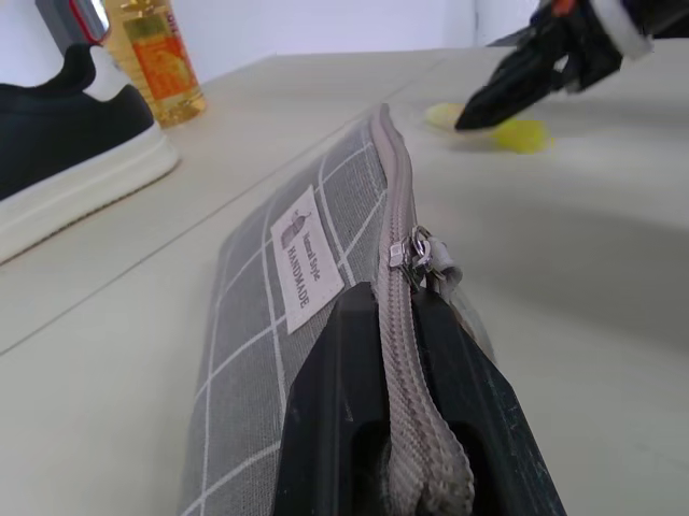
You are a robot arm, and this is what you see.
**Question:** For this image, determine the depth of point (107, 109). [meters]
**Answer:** Maybe 0.325 meters.

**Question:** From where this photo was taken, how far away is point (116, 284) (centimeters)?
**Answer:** It's roughly 25.0 centimeters from the lens.

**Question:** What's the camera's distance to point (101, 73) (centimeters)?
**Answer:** 32.4 centimeters from the camera.

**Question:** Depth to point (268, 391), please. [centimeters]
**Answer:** The depth is 13.2 centimeters.

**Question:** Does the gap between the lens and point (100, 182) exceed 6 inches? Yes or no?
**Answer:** yes

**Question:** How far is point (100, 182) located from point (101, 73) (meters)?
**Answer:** Looks like 0.083 meters.

